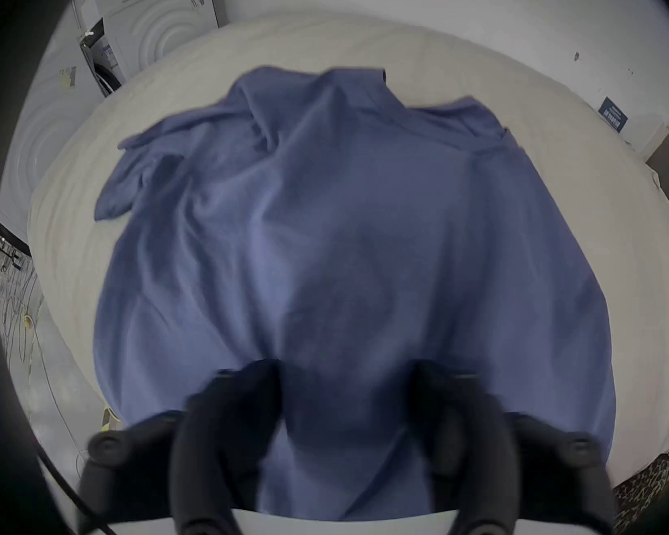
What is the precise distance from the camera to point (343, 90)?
0.632 ft

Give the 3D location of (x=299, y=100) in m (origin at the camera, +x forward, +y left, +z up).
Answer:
(0.187, 0.037, 0.163)

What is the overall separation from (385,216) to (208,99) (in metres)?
0.261

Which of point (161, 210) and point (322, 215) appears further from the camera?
point (161, 210)

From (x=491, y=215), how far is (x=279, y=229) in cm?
17.2

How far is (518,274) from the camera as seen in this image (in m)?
0.150

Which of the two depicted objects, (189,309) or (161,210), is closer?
(189,309)

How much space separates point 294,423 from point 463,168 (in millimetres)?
234

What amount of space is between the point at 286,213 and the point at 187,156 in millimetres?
147

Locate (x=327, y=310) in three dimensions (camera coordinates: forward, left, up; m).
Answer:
(0.135, 0.004, -0.025)

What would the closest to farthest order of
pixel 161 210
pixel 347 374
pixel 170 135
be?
pixel 347 374 → pixel 161 210 → pixel 170 135

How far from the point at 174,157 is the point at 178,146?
18 millimetres

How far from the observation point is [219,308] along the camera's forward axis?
0.153 metres

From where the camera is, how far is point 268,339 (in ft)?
0.467

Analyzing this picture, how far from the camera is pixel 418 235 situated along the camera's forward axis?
0.503 feet

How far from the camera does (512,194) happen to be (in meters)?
0.168

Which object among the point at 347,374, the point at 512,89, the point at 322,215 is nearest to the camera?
the point at 347,374

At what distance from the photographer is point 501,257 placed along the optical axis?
0.511ft

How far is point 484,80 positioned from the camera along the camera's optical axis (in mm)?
233

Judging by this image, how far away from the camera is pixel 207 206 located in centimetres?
17.1

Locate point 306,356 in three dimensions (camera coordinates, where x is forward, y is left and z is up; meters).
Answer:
(0.129, 0.016, -0.052)

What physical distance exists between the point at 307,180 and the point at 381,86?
150 mm
